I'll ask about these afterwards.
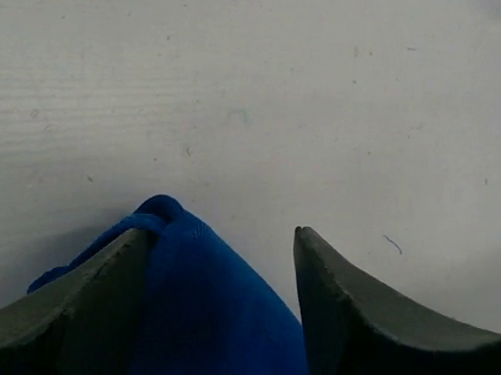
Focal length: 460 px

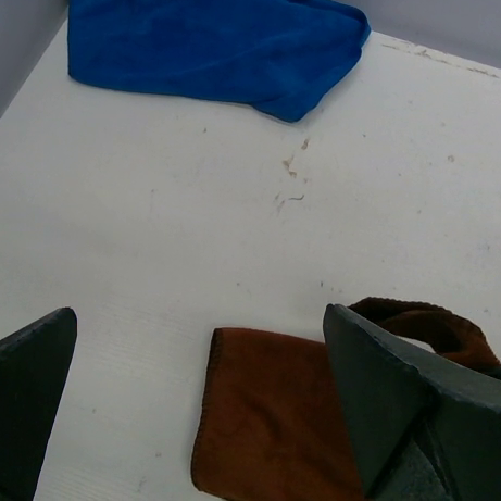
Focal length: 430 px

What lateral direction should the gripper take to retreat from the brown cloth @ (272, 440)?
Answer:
left
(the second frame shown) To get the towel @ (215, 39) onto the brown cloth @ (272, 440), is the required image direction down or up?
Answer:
down
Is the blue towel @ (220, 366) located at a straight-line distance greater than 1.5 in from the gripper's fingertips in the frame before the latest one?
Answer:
yes
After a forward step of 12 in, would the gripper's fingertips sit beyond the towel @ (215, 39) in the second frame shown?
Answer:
no
